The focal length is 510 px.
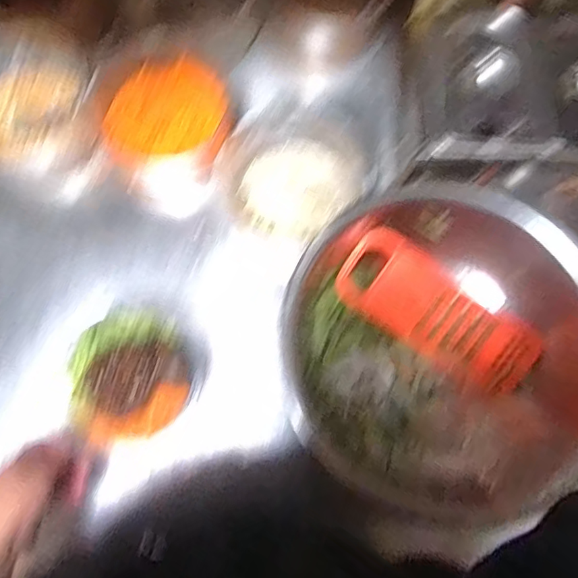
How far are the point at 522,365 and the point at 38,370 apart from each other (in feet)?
1.889

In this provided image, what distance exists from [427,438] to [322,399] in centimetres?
12.8

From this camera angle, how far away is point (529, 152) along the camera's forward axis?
1.693ft

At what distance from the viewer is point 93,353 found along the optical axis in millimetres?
566

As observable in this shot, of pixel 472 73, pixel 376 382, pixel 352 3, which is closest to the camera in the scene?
pixel 472 73

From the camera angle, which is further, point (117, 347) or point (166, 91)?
point (166, 91)

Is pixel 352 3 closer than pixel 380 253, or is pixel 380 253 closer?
pixel 380 253

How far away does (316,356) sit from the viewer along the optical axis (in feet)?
1.981

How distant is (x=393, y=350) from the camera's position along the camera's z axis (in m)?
0.631

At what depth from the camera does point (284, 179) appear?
0.660 meters

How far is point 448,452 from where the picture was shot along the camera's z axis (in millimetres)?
591

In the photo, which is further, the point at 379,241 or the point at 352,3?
the point at 352,3

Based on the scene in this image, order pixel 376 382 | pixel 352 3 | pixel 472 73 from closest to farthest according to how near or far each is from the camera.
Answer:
pixel 472 73 → pixel 376 382 → pixel 352 3

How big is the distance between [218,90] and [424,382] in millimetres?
445

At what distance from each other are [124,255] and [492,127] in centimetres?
46.1

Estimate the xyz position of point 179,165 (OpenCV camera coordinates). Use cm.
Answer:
(-14.4, -16.2, 65.5)

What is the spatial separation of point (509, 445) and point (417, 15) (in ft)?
1.561

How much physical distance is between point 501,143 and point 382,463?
356mm

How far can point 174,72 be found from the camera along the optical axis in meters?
0.634

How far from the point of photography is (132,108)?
641 millimetres

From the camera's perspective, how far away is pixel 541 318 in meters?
0.635

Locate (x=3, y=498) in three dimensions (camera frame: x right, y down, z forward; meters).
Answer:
(-0.251, 0.182, 0.471)

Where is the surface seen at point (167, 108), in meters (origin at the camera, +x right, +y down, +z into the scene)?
(-0.158, -0.236, 0.644)
